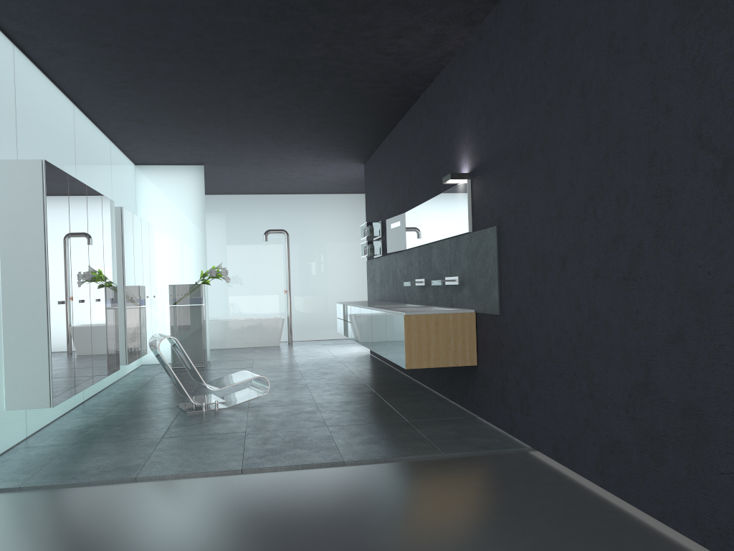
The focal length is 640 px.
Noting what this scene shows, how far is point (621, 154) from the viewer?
375 centimetres

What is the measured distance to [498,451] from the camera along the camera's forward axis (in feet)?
16.9

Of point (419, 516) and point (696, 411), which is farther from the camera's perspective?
point (419, 516)

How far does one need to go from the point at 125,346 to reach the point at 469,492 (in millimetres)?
6245

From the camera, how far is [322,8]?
219 inches

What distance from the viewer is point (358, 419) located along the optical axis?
6.48m

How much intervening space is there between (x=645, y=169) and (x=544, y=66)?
1.56m

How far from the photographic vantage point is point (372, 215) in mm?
11974

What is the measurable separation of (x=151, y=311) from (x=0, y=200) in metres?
5.48

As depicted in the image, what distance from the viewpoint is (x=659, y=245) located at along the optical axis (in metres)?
3.42

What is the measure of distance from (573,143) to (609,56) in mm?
632

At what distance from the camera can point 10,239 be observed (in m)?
5.61

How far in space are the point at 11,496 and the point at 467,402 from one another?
4232 mm

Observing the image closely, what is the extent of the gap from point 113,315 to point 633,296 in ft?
21.4

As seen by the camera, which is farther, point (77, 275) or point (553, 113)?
point (77, 275)

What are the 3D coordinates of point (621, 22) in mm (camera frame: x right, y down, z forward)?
(1484, -1556, 3711)

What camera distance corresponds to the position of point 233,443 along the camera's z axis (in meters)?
5.64

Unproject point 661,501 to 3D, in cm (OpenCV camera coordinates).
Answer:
(161, 116, 348)

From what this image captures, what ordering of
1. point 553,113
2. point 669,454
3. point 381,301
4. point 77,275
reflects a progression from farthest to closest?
point 381,301, point 77,275, point 553,113, point 669,454

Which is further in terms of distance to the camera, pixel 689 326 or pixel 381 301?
pixel 381 301

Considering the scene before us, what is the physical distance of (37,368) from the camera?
565 centimetres

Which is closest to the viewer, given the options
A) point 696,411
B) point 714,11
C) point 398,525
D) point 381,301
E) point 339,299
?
point 714,11

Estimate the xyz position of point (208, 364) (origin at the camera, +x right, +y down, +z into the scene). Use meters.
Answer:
(-2.94, 1.39, 11.83)
